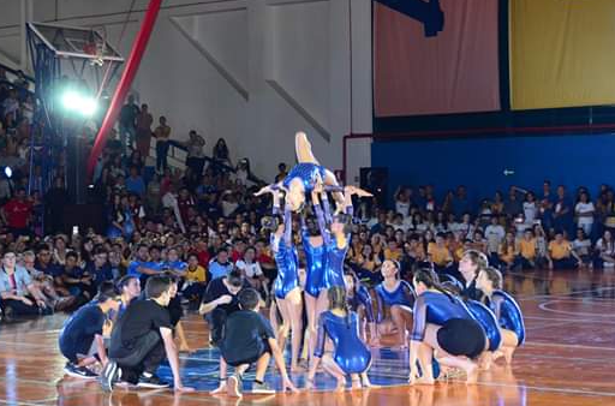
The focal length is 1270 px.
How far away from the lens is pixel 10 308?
17.2 metres

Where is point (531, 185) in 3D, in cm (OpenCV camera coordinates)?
(467, -36, 2647)

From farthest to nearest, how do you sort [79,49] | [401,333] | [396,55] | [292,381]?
[396,55], [79,49], [401,333], [292,381]

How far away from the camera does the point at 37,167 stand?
957 inches

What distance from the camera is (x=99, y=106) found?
2508cm

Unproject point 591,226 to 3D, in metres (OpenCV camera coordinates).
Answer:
(5.61, 0.46, 25.08)

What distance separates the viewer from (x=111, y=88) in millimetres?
31249

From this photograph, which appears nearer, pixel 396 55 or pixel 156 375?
pixel 156 375

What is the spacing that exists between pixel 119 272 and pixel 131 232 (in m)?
4.45

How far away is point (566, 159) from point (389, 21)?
200 inches

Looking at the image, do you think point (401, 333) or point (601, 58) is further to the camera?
point (601, 58)

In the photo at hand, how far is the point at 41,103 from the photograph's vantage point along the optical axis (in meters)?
22.9

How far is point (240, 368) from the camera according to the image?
1009 centimetres

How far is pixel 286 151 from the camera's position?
97.0ft

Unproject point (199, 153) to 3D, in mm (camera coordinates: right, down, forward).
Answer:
(-2490, -1155, 29414)

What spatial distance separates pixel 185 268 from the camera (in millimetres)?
18449

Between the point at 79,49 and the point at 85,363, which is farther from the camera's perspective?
the point at 79,49

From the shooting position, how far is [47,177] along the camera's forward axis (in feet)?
75.8

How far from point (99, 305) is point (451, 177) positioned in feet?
56.4

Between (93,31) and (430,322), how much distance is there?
15.5m

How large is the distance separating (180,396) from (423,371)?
2048 mm

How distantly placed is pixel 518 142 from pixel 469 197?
161 centimetres

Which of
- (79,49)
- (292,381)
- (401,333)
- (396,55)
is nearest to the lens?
(292,381)
